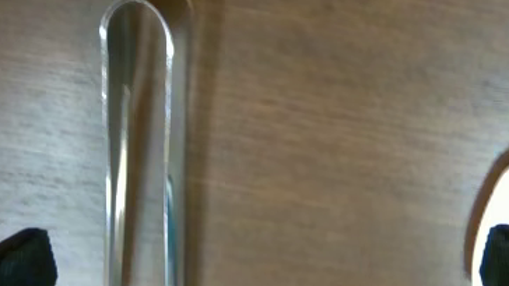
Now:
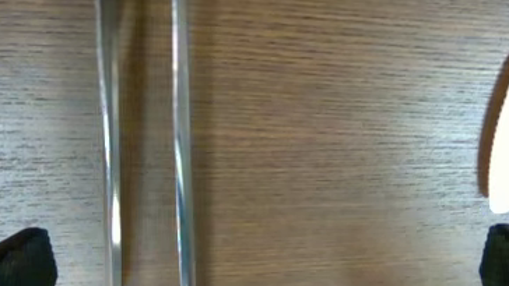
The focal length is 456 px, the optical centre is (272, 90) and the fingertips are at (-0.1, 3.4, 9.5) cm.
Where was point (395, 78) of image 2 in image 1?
[381, 161]
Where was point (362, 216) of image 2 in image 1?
[344, 278]
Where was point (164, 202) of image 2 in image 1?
[160, 233]
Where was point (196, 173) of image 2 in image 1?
[189, 213]
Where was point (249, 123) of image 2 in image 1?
[240, 179]
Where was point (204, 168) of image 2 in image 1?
[198, 210]
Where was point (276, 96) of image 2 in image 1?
[266, 161]
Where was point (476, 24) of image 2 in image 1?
[465, 123]
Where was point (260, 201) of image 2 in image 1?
[248, 247]
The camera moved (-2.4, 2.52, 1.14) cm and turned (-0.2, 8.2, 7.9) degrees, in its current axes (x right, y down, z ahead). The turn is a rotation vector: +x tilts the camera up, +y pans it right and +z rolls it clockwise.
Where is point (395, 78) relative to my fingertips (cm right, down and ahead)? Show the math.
Match in image 1: (381, 161)
Lens distortion: small
With the camera's turn undone = (381, 161) rotated by (0.2, -8.2, -7.9) degrees = (322, 147)
Parallax in x = 322 - 395 = -73 px
Pixels from centre = 322 - 272 = 50 px
Depth = (focal length · move right - pixels from centre · move ahead) / parallax = (456 · (-2.4) - 50 · 1.14) / (-73) = (-1094.4 - 57) / (-73) = -1151.4 / (-73) = 15.8 cm
Right of the camera = (x - centre x) · depth / focal length = (395 - 272) · 15.8 / 456 = 4.3 cm
Down from the camera = (y - centre y) · depth / focal length = (78 - 90) · 15.8 / 456 = -0.4 cm
From the fingertips = (right, down, depth) - fingertips = (4.3, -0.4, 15.8) - (-0.1, 3.4, 9.5) = (4.4, -3.8, 6.3) cm
Would the fingertips close on that exact spot? no
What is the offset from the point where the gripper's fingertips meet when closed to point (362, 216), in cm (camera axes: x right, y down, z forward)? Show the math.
Match in image 1: (344, 278)
Lens distortion: small
With the camera's turn undone = (344, 278) rotated by (0.2, -8.2, -7.9) degrees = (303, 266)
Parallax in x = 303 - 362 = -59 px
Pixels from centre = 303 - 272 = 31 px
Depth = (focal length · move right - pixels from centre · move ahead) / parallax = (456 · (-2.4) - 31 · 1.14) / (-59) = (-1094.4 - 35.34) / (-59) = -1129.74 / (-59) = 19.1 cm
Right of the camera = (x - centre x) · depth / focal length = (362 - 272) · 19.1 / 456 = 3.8 cm
Down from the camera = (y - centre y) · depth / focal length = (216 - 90) · 19.1 / 456 = 5.3 cm
From the fingertips = (right, down, depth) - fingertips = (3.8, 5.3, 19.1) - (-0.1, 3.4, 9.5) = (3.9, 1.9, 9.6) cm
Would the fingertips close on that exact spot? no
